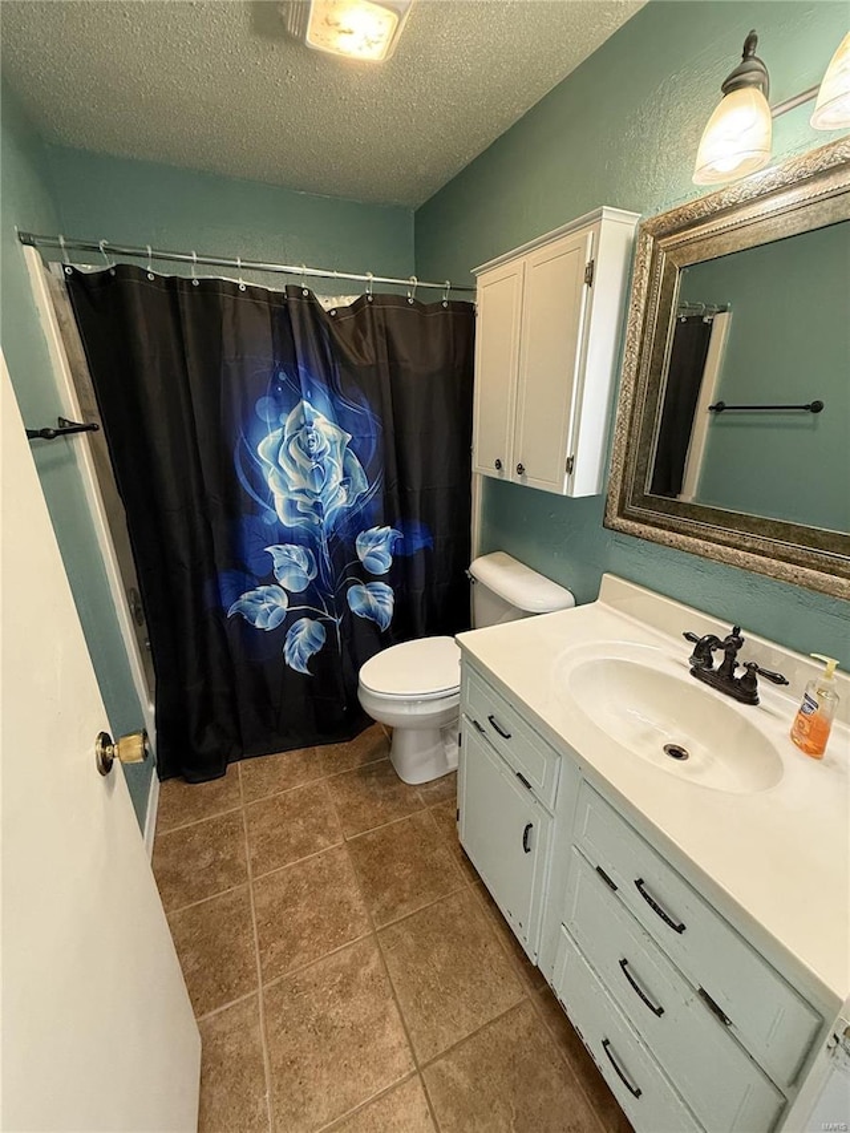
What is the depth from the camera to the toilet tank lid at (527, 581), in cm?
167.4
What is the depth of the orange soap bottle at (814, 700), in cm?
82.9
